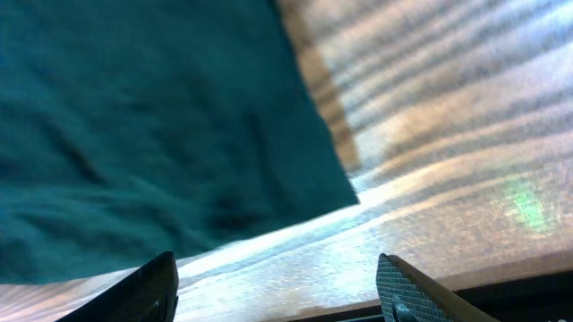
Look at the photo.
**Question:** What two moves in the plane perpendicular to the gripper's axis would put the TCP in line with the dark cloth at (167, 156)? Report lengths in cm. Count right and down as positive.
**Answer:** -4.2, -2.9

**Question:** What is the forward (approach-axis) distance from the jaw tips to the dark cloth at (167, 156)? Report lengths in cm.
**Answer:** 2.4

